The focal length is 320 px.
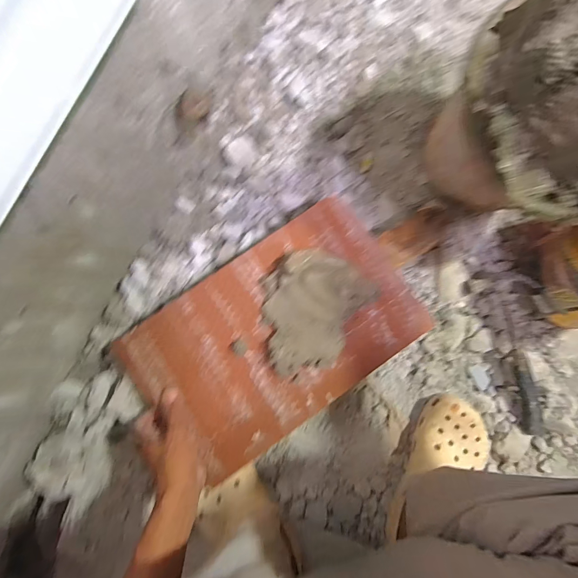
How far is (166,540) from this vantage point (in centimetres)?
35.1

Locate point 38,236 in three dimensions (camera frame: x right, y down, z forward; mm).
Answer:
(-253, -53, 325)

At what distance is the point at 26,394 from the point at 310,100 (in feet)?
2.05

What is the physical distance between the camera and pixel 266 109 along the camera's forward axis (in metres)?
0.57

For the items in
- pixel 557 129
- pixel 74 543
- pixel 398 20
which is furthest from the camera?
pixel 398 20

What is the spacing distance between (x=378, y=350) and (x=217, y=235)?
0.32 m

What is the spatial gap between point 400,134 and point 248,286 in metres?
0.37

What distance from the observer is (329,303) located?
0.46m

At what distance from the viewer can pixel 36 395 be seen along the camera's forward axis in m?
0.45

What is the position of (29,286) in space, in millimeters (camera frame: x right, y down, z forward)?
(-276, -3, 341)

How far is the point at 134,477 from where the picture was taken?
0.51 m

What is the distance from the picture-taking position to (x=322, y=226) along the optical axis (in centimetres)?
48.3

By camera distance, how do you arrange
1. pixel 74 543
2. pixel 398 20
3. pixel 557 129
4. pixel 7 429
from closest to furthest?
pixel 557 129
pixel 7 429
pixel 74 543
pixel 398 20

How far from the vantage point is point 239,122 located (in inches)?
22.13

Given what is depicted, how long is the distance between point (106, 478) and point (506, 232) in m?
0.79

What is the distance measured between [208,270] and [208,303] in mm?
88

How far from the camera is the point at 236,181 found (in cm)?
55.8

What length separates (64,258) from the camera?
379 mm

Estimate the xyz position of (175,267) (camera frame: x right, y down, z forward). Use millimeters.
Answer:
(-186, -36, 528)

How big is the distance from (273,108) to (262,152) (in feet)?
0.28

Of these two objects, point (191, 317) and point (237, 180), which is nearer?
point (191, 317)

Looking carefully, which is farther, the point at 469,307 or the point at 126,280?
the point at 469,307

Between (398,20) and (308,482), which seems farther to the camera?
(398,20)
